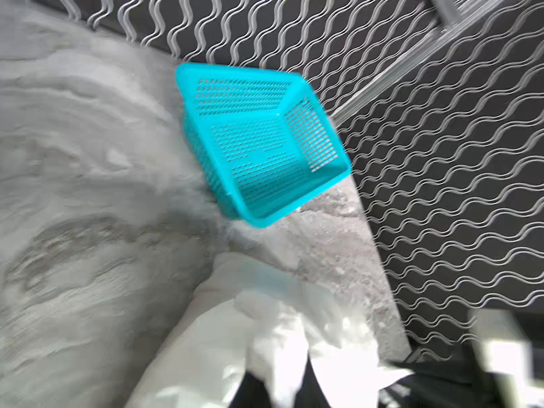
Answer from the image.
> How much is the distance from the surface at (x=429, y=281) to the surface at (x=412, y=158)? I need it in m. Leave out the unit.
0.324
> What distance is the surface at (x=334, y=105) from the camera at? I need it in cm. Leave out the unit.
78.6
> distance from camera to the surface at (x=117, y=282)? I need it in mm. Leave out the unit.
298
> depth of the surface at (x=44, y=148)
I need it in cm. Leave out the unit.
29.6
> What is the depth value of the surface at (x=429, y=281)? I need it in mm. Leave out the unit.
613
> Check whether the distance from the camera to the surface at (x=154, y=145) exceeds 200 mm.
Yes
